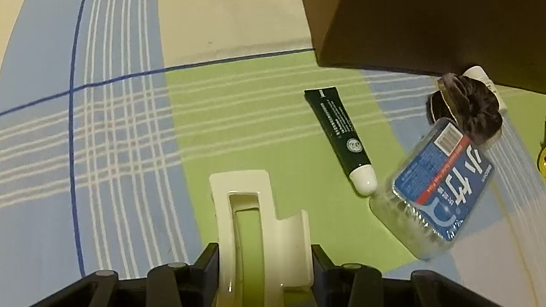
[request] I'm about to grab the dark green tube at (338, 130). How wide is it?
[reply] 0.02 m
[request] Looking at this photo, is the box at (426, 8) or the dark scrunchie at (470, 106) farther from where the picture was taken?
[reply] the dark scrunchie
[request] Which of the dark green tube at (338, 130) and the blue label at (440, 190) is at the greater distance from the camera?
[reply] the dark green tube
